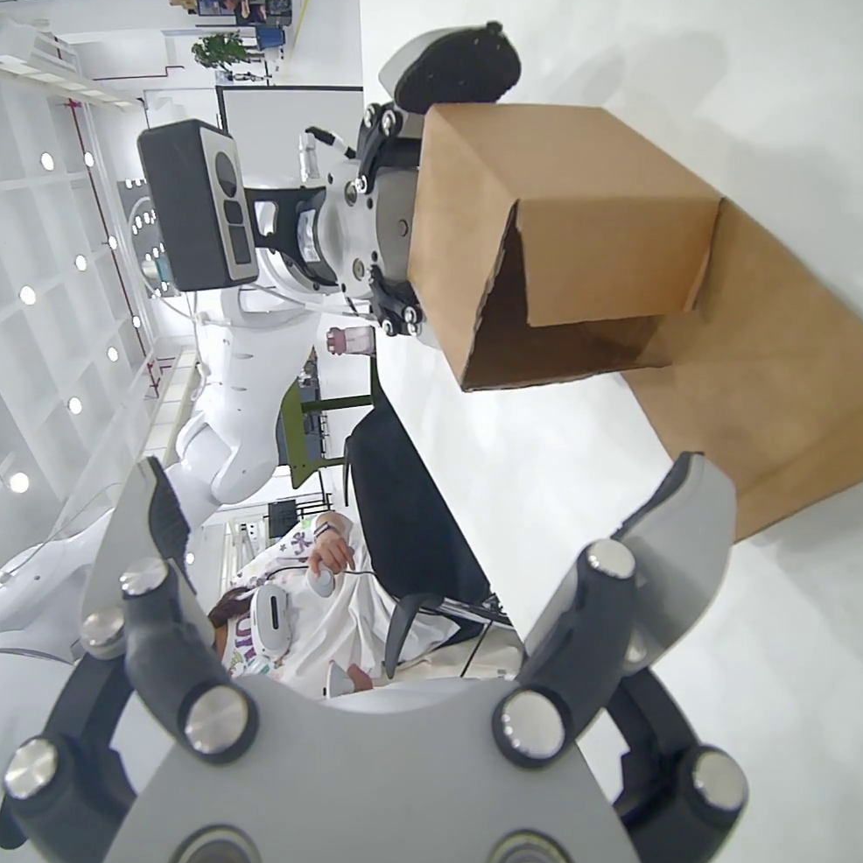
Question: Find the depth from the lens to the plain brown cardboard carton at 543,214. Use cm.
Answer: 11.6 cm.

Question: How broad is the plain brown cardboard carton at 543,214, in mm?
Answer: 113 mm.

